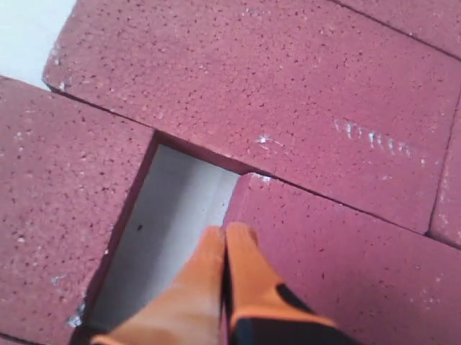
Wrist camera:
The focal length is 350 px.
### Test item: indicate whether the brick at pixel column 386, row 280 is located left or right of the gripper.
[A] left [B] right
B

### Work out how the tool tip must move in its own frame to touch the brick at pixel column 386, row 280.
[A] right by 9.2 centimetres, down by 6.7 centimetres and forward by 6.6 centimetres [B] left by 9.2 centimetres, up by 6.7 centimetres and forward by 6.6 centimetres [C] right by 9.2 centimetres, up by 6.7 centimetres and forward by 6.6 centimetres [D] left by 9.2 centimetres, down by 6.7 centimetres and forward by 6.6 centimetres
A

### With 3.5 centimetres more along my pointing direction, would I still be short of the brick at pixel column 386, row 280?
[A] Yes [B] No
A

